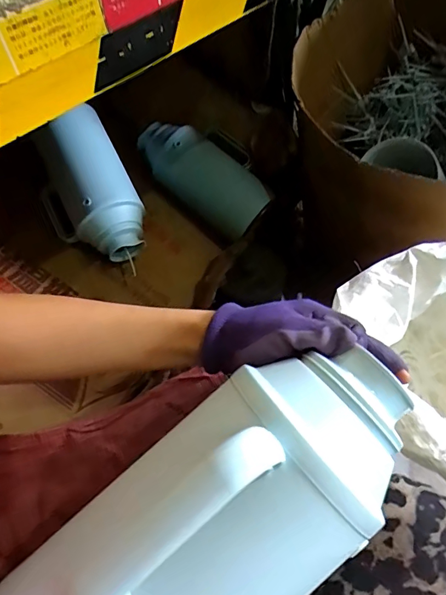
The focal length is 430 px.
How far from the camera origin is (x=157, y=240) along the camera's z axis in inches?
39.60

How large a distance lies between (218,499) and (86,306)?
20.8cm

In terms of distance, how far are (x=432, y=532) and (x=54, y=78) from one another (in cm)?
50.2

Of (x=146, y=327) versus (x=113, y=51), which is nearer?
(x=146, y=327)

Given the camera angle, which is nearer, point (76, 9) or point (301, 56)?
point (76, 9)

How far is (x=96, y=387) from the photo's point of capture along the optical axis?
0.84 m

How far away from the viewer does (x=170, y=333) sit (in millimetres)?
372

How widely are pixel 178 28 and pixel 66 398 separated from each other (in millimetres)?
632

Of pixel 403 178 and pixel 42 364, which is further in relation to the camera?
pixel 403 178

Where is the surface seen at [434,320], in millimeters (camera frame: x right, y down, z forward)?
(330, 36, 664)

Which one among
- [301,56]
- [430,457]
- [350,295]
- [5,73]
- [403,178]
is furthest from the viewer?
[301,56]

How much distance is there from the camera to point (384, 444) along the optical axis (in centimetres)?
32.1

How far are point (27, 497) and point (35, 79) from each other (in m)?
0.39

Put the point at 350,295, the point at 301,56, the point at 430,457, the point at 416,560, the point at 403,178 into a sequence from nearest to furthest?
the point at 416,560 < the point at 430,457 < the point at 350,295 < the point at 403,178 < the point at 301,56

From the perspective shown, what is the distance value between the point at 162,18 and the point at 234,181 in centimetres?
52.7

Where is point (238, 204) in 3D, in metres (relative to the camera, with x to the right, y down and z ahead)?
(0.036, -0.215, 0.983)

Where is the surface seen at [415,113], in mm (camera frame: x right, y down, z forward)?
(449, -429, 990)

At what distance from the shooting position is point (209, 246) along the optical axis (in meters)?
1.00

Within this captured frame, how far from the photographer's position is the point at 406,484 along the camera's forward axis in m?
0.38

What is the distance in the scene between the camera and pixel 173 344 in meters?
0.37

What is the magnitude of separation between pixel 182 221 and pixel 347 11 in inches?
24.31

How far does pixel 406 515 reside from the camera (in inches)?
13.72

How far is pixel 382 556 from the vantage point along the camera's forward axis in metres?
0.33
